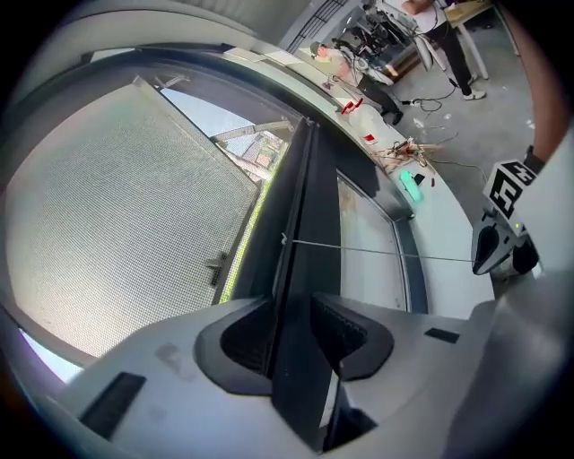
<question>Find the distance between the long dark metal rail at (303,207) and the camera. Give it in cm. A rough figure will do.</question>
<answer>15 cm</answer>
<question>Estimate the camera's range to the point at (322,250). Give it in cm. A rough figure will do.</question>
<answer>14 cm</answer>
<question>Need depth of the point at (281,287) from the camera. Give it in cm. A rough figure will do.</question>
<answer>11 cm</answer>
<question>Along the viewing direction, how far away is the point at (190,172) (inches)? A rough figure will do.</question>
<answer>16 in</answer>
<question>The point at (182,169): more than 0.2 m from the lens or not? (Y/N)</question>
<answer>Y</answer>
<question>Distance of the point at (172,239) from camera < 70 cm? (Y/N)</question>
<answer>Y</answer>
